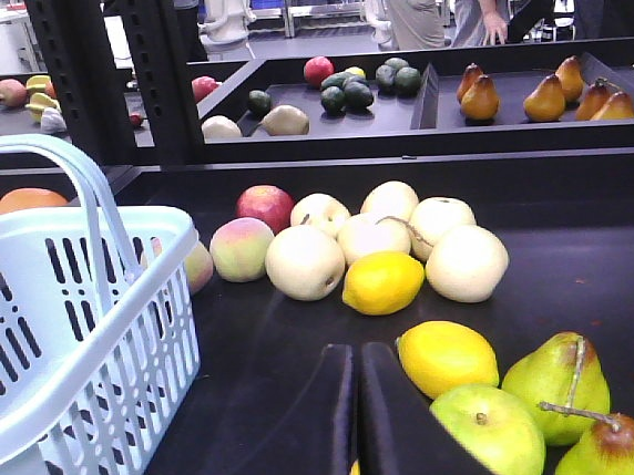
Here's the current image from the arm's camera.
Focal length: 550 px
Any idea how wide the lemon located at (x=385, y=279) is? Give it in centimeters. ~8.1 cm
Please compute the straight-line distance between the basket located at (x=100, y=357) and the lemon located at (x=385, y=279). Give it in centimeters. ~29.0 cm
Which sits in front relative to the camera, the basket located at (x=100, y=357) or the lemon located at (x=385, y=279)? the basket
